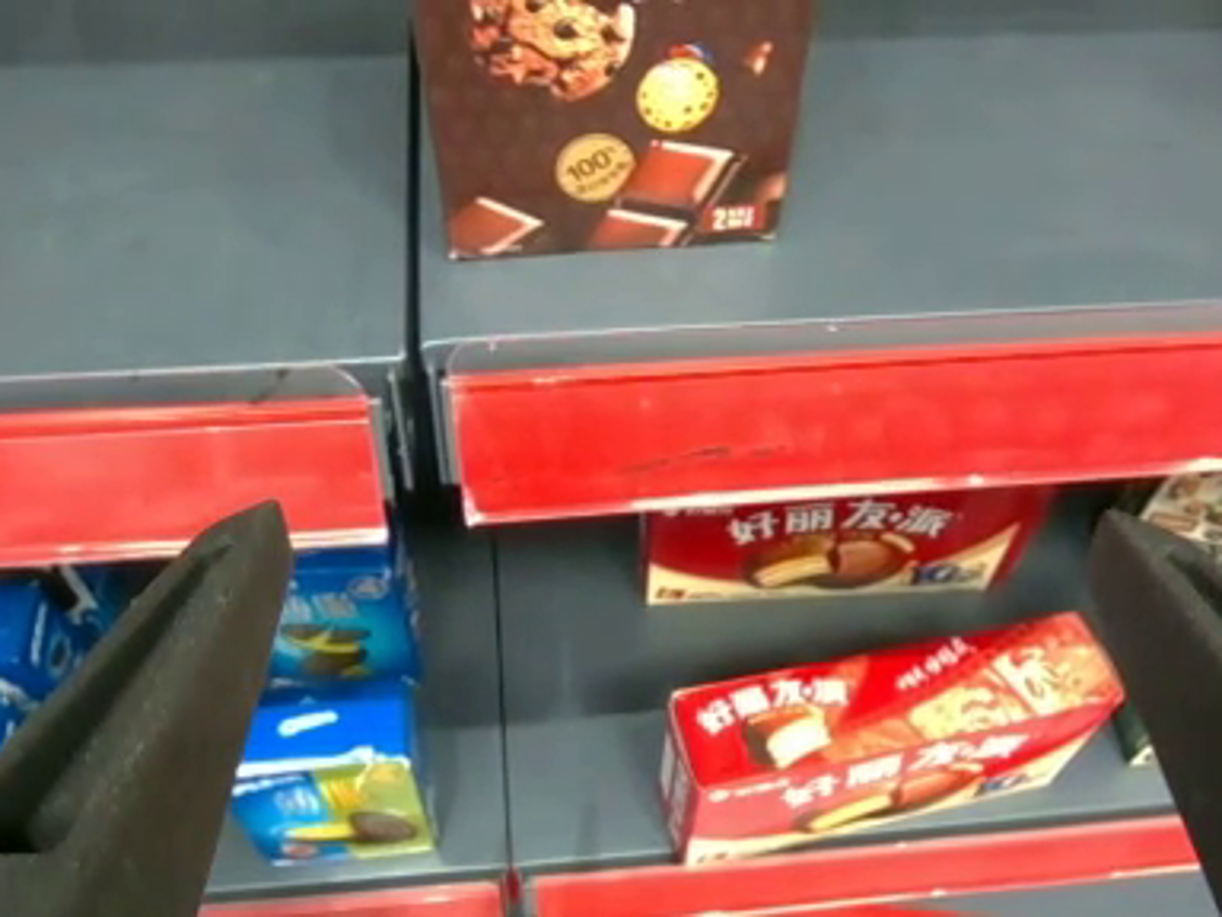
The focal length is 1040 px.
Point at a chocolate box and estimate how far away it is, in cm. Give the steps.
Pixel: (609, 100)
Edge pixels: (431, 128), (793, 128)
Size in pixels = 793 - 431 = 362 px
Actual size ≈ 10.3 cm
Distance from the camera = focal length · actual size / size in pixels = 1040 · 10.3 / 362 = 29.6 cm
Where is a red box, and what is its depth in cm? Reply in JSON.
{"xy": [835, 746], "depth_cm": 56.2}
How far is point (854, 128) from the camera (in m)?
0.35
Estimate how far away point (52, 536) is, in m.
0.29
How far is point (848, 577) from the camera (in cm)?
72.9
